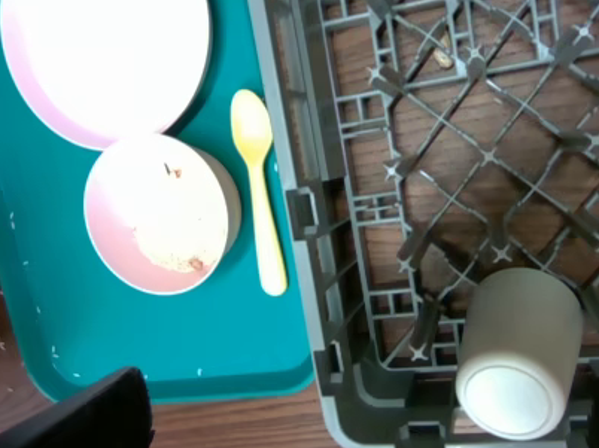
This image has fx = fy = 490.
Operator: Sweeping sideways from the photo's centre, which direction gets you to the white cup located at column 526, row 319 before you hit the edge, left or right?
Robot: Right.
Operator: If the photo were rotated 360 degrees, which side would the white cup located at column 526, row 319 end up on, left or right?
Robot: Right.
